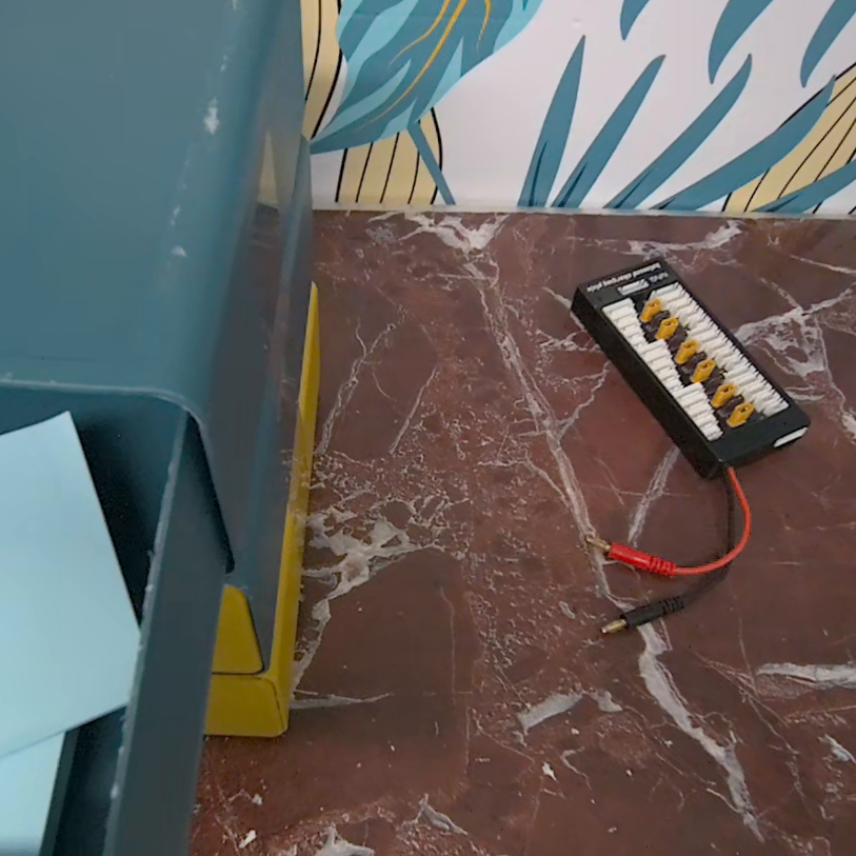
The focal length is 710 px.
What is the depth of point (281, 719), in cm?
30.7
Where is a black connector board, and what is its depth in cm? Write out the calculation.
Location: (696, 379)
Endpoints: (615, 274), (761, 455)
Apparent size = sqrt((761 - 615)**2 + (455 - 274)**2) = 233 px
Actual size ~ 14.2 cm
Distance from the camera = focal length * actual size / apparent size = 710 * 14.2 / 233 = 43.3 cm
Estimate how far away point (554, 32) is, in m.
0.459
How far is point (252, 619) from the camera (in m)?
0.223
